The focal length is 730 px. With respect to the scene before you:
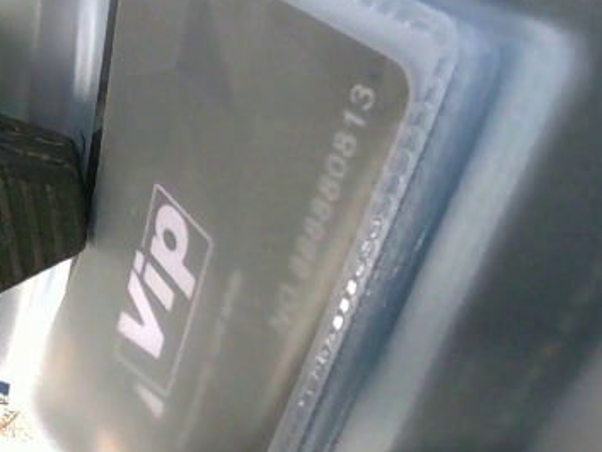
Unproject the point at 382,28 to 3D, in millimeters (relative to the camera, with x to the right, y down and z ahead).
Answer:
(7, -18, 70)

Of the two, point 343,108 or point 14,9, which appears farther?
point 14,9

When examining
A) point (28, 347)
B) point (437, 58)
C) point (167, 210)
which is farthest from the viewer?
point (28, 347)

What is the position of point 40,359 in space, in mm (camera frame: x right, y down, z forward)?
(-47, 24, 124)

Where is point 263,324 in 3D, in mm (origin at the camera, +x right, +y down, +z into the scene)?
(-5, 12, 86)

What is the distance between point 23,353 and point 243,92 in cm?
7.3

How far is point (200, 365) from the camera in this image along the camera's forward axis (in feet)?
0.312

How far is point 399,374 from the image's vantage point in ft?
0.270

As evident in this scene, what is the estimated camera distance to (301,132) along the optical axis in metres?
0.079

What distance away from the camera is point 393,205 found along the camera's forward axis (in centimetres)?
7.3

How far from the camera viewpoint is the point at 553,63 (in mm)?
66

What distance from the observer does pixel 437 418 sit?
0.084 m

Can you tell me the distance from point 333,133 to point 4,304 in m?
0.080

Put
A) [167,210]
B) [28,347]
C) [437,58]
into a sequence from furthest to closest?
[28,347] > [167,210] > [437,58]

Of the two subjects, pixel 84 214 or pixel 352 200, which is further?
pixel 84 214

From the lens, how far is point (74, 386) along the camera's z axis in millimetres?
118

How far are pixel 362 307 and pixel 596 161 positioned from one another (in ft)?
0.081

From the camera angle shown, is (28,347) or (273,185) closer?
(273,185)

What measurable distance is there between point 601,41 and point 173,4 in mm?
48

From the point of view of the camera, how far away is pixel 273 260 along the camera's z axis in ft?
0.275

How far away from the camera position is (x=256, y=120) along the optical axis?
83 mm

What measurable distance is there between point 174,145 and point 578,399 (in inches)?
2.13

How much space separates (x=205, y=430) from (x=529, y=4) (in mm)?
62
